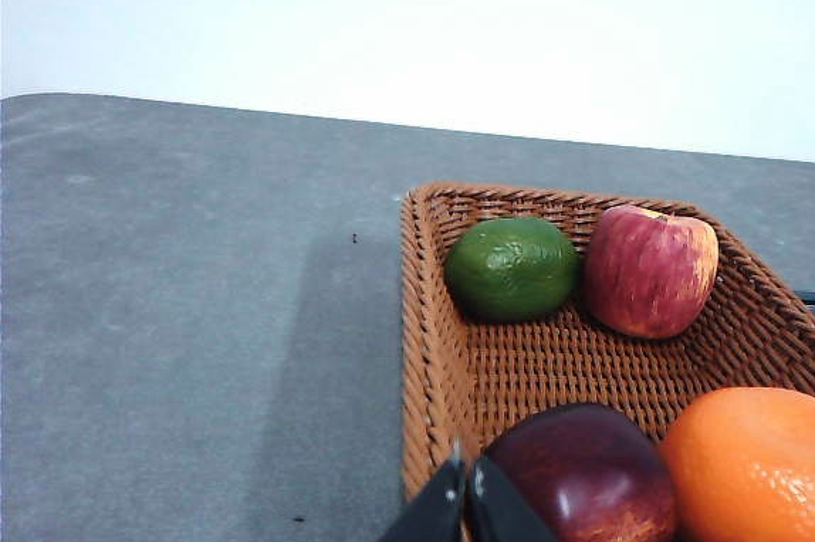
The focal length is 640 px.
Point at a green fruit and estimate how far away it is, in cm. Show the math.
Pixel: (511, 267)
Endpoints: (512, 217), (512, 322)
Size in the image = 322 − 217 = 105 px
Actual size ≈ 5.8 cm
Distance from the camera = focal length × actual size ÷ size in the image = 640 × 5.8 ÷ 105 = 35.4 cm
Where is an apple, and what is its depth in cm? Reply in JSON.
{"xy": [649, 271], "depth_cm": 33.4}
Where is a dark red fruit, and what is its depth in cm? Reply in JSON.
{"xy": [597, 485], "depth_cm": 19.5}
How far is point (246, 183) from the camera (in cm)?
52.5
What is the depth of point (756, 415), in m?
0.233
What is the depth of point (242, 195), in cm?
50.5
